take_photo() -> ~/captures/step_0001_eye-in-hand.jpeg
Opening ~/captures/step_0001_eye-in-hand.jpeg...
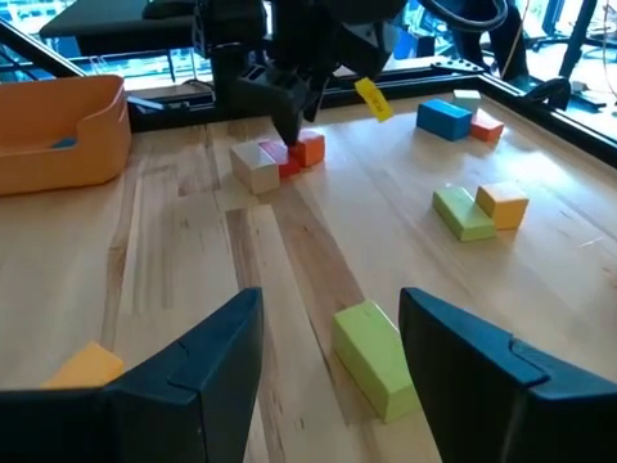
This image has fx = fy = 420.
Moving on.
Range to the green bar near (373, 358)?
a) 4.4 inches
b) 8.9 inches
b
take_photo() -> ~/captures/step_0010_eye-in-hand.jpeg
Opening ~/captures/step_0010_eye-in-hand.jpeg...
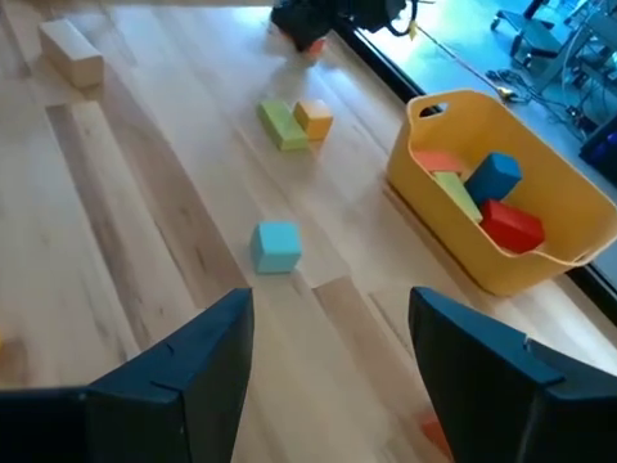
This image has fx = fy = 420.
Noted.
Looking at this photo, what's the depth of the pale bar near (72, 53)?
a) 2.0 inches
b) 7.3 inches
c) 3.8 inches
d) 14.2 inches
d
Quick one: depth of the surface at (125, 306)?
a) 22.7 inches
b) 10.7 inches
b
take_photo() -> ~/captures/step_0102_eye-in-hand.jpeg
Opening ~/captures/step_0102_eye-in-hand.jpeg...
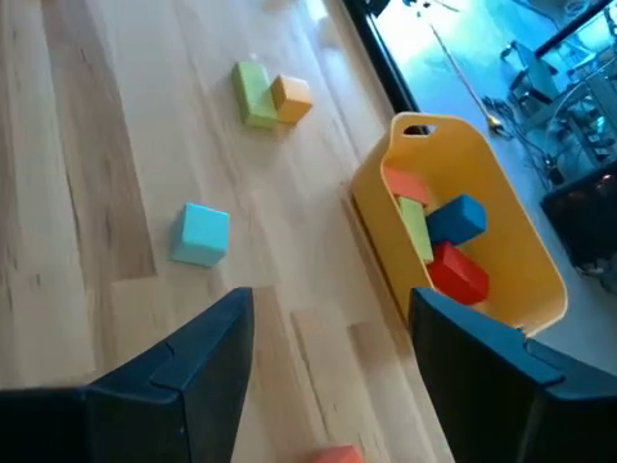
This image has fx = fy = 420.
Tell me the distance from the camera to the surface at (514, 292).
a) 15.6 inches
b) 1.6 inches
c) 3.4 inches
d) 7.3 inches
a
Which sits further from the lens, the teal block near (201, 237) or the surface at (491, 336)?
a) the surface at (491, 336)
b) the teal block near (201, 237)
b
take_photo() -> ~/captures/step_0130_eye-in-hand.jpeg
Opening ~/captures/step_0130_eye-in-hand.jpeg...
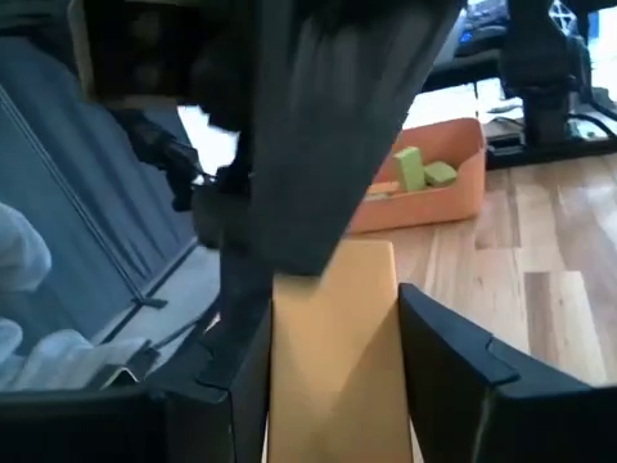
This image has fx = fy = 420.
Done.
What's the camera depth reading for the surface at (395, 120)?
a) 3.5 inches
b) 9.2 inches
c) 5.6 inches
a
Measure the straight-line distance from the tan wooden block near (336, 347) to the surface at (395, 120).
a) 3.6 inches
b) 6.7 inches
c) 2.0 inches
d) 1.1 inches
c
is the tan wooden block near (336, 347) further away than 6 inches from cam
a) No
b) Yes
a
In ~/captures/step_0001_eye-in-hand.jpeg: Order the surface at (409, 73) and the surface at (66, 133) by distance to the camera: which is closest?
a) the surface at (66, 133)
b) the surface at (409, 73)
a
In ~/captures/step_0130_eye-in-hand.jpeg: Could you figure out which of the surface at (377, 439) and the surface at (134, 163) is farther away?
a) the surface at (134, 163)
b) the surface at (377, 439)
a
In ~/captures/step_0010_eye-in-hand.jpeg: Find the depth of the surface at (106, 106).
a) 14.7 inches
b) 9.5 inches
a
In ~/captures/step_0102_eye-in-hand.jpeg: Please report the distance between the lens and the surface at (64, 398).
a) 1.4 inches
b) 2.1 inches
a
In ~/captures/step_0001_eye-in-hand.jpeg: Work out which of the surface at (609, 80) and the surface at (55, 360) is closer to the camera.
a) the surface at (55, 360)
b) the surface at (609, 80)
a
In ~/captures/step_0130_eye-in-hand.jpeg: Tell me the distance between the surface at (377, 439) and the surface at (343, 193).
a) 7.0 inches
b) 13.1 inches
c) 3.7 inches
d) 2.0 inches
d
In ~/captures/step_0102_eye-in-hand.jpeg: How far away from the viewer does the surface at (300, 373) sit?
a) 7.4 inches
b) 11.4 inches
b
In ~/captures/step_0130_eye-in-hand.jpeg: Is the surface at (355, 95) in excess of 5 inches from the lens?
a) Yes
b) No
b
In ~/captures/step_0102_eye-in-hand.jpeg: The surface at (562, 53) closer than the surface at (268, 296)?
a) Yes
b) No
b
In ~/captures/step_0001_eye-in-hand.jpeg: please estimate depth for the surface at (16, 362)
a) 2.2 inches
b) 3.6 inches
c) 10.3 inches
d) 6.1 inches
c
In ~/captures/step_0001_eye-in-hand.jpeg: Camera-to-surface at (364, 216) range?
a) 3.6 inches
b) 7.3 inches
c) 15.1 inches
c
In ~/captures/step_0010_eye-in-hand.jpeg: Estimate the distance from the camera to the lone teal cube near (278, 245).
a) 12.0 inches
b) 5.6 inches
a
